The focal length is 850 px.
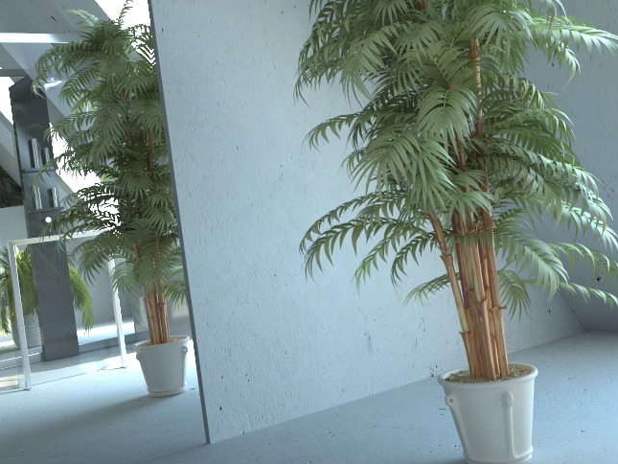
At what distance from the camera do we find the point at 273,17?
3423mm

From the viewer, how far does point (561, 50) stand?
2.26m

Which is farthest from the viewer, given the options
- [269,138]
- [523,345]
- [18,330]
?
[523,345]

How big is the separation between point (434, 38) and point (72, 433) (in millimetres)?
1734

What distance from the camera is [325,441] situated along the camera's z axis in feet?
9.76

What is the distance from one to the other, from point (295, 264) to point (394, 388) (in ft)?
2.38

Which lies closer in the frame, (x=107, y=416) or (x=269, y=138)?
(x=107, y=416)

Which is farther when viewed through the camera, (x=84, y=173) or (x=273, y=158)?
(x=273, y=158)

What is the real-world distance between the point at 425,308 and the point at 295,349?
2.39 feet

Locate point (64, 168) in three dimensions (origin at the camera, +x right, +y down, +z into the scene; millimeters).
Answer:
(-840, -219, 2880)

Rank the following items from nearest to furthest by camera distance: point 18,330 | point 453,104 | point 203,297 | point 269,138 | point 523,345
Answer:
point 453,104
point 18,330
point 203,297
point 269,138
point 523,345

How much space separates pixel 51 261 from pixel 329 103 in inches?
53.6

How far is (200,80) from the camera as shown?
10.5 feet

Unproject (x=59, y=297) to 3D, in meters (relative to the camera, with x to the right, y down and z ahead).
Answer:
(-0.84, 0.22, 2.84)

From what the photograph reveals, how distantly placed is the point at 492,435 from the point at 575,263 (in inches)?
75.2

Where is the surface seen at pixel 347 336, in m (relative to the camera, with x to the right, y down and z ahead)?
(0.16, 0.43, 3.54)

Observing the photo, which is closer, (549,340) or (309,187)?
(309,187)

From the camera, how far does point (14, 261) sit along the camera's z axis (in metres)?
2.76

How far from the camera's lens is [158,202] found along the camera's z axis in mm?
3084

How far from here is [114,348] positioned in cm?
295

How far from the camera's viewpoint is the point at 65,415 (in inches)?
112

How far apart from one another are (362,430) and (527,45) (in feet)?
5.24

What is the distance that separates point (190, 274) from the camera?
3127mm
